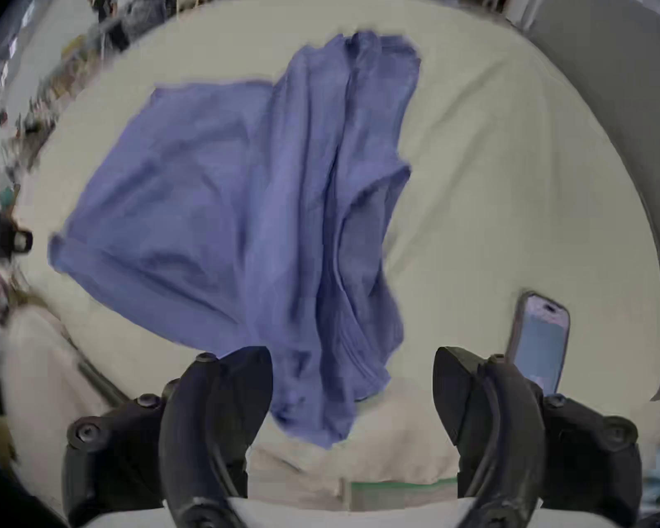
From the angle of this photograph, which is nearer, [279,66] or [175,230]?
[175,230]

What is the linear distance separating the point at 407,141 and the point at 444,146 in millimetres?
44

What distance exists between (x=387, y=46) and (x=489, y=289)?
0.409 m

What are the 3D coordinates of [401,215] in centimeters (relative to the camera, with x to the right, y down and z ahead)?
(6.2, -4.2, 19.5)

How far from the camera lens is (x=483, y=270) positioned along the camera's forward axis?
177 millimetres

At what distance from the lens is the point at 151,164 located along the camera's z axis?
22.7cm

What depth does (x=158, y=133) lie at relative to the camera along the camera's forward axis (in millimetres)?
245

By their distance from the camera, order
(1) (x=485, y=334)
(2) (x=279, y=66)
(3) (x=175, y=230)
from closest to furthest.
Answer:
(1) (x=485, y=334) → (3) (x=175, y=230) → (2) (x=279, y=66)

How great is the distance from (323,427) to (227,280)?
13.6cm

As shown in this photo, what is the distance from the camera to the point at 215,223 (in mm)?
197

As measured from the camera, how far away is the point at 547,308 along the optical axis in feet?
0.528

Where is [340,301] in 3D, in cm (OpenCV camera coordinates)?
(0.8, 2.8, 17.4)

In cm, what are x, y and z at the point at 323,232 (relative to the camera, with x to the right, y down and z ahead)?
(-0.6, -2.5, 18.9)

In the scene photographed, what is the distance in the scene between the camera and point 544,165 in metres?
0.211

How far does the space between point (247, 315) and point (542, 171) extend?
0.381 m

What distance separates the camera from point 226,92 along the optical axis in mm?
259

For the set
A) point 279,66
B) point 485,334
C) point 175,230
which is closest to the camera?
point 485,334

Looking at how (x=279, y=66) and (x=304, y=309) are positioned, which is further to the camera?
(x=279, y=66)

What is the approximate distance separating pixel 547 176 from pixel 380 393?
0.331 m

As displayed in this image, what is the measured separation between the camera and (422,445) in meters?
0.143

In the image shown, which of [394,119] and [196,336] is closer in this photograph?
[196,336]

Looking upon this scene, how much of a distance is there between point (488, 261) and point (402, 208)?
94 millimetres

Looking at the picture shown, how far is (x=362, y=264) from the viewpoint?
0.599ft
